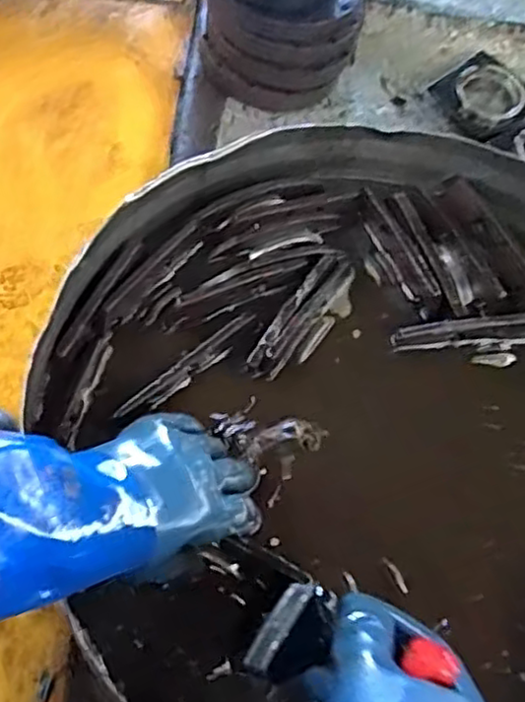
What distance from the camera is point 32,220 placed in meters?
1.096

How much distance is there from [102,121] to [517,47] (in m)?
0.759

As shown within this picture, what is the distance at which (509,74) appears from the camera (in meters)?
1.279

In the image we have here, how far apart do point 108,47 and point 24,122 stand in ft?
0.739

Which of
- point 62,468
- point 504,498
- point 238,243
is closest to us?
point 62,468

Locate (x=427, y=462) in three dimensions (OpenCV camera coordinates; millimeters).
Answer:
(137, 95, 595)

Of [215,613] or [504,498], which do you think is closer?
[215,613]

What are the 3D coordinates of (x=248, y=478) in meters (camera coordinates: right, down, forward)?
(-0.012, 0.099, 0.527)

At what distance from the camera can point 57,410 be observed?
1.796ft

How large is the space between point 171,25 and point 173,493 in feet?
3.756

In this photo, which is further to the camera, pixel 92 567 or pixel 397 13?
pixel 397 13

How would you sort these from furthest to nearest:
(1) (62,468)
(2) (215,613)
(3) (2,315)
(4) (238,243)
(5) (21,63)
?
(5) (21,63) > (3) (2,315) > (4) (238,243) > (2) (215,613) > (1) (62,468)

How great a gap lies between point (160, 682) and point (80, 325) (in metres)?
0.284

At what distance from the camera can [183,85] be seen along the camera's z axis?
1239 mm

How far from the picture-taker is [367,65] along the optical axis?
131.8 centimetres

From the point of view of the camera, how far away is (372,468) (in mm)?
588

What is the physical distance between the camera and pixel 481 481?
0.588 metres

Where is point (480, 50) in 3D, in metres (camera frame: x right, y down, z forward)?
(0.384, -0.537, 1.324)

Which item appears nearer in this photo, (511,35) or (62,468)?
(62,468)

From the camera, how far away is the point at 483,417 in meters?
0.616

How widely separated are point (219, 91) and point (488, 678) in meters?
1.009

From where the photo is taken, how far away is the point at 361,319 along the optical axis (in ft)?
2.116

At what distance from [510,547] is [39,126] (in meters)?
1.024
